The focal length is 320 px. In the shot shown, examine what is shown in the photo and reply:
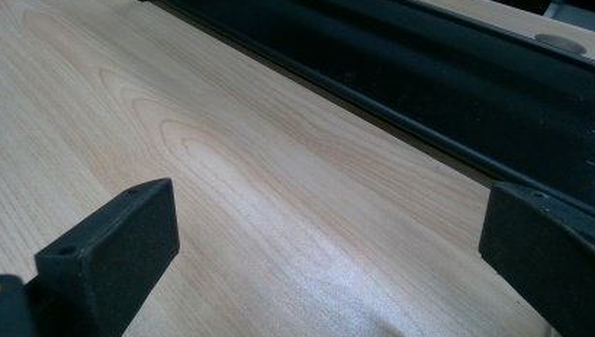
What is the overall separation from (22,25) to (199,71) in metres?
0.19

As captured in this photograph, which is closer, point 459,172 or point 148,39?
point 459,172

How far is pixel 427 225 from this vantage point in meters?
0.20

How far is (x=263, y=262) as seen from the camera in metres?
0.17

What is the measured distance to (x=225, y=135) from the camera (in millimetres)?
230

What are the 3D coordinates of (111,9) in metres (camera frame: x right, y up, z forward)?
(-0.214, 0.182, 0.360)

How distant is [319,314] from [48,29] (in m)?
0.37

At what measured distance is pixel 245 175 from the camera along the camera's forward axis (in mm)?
207

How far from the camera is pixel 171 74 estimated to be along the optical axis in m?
0.28

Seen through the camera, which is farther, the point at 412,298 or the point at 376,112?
the point at 376,112

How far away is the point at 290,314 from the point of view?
5.99 inches

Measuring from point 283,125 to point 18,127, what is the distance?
0.18m

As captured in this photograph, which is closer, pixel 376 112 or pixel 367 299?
pixel 367 299

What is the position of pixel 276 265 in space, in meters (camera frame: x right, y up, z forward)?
(-0.011, -0.052, 0.169)

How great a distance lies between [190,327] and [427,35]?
0.37 m

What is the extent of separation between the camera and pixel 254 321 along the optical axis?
15.0 cm

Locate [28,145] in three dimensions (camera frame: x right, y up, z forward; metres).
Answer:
(-0.178, 0.015, 0.208)

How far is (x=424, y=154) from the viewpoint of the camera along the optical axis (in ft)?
0.79

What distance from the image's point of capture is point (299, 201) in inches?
7.77

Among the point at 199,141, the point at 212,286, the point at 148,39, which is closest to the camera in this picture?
the point at 212,286

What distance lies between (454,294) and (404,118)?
13.8 centimetres

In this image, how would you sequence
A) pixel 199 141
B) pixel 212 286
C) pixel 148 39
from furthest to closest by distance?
pixel 148 39
pixel 199 141
pixel 212 286

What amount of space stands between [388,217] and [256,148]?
0.329 ft
